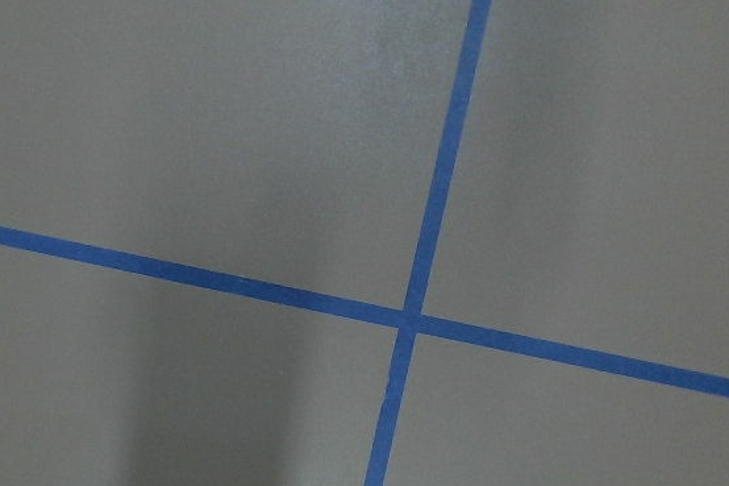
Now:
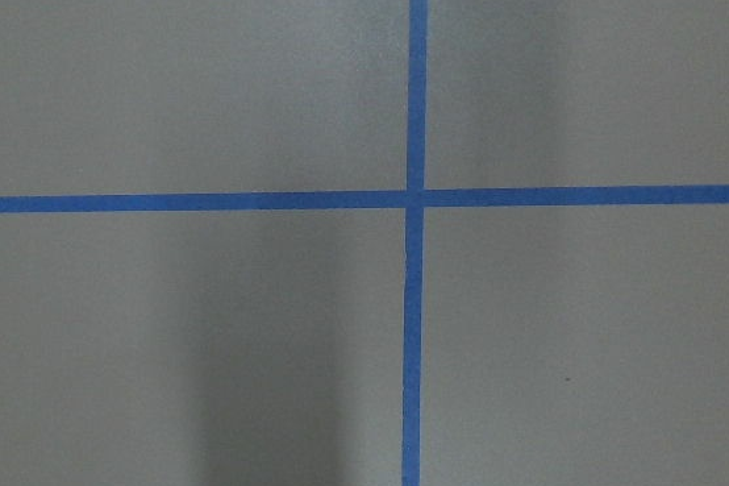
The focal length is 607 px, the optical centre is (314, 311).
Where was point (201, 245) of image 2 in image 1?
[173, 320]
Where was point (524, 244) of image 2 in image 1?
[510, 392]
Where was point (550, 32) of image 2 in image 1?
[580, 182]
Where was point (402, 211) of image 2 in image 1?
[393, 331]
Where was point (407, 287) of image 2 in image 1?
[383, 411]
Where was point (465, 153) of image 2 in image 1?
[470, 286]
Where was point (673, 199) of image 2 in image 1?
[665, 380]
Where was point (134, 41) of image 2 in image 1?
[144, 83]
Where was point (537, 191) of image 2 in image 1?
[534, 342]
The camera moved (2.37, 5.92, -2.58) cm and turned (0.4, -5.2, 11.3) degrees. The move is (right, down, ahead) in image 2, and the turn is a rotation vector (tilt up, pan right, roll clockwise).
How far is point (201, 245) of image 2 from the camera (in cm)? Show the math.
Match in image 1: (173, 320)
Lens distortion: small
Corrected for the turn = (173, 320) rotated by (-0.4, 5.2, -11.3) degrees = (234, 346)
Parallax in y = 346 - 245 = 101 px
Pixels from centre = 346 - 311 = 35 px
Depth = (focal length * move down - pixels from centre * move ahead) / parallax = (607 * 5.92 - 35 * (-2.58)) / 101 = (3593.44 - (-90.3)) / 101 = 3683.74 / 101 = 36.5 cm
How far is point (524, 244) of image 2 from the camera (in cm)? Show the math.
Match in image 1: (510, 392)
Lens distortion: small
Corrected for the turn = (510, 392) rotated by (-0.4, 5.2, -11.3) degrees = (586, 352)
Parallax in y = 352 - 244 = 108 px
Pixels from centre = 352 - 311 = 41 px
Depth = (focal length * move down - pixels from centre * move ahead) / parallax = (607 * 5.92 - 41 * (-2.58)) / 108 = (3593.44 - (-105.78)) / 108 = 3699.22 / 108 = 34.3 cm
